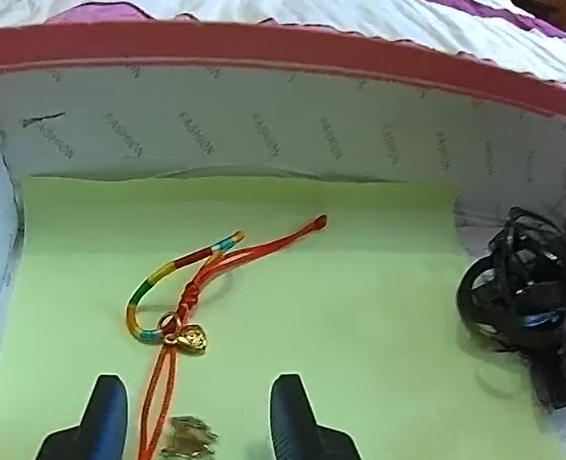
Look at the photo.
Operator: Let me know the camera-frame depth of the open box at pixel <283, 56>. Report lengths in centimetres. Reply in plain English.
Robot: Somewhere near 16.2 centimeters.
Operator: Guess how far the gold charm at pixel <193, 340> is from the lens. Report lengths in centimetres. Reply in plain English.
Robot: Around 15.6 centimeters.
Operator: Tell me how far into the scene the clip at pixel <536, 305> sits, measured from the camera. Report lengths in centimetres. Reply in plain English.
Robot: It's about 16.6 centimeters away.
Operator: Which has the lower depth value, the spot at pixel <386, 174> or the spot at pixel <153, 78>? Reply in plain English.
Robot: Should be the spot at pixel <153, 78>.
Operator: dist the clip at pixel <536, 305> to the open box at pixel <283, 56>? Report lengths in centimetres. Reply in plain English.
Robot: It comes to 12.7 centimeters.
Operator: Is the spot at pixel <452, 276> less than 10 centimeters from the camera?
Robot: No.
